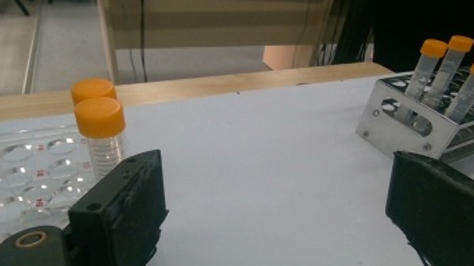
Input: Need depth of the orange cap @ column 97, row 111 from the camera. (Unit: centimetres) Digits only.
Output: 13.6
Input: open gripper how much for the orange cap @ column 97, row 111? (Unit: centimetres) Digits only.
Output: 2.0
